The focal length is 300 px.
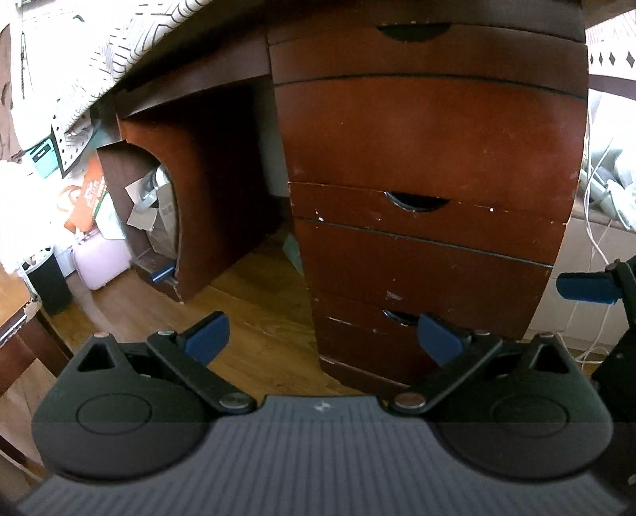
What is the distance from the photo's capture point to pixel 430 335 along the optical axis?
0.125m

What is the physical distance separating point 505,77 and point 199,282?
0.999 m

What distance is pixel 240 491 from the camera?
36 millimetres

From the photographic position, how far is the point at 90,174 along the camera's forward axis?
3.191 ft

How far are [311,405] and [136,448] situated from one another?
0.040m

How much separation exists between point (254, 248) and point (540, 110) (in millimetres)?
1047

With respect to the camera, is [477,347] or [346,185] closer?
[477,347]

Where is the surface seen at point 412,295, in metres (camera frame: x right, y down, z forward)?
(0.119, 0.047, 0.391)

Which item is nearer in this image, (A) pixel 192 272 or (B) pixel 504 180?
(B) pixel 504 180

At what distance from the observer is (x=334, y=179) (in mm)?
361

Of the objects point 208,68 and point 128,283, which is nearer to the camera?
point 208,68

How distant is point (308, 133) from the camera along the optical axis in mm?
345

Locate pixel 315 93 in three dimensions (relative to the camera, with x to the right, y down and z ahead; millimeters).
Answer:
(-12, -198, 311)

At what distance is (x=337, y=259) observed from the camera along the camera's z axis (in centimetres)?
42.5

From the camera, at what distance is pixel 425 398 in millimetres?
63

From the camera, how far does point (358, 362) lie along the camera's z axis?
21.30 inches

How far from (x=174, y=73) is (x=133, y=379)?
581mm

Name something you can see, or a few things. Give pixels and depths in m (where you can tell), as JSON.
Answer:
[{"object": "black bin", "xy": [49, 273]}, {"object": "wooden floor", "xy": [254, 305], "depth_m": 0.861}, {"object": "pale container", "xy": [101, 260], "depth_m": 1.005}]
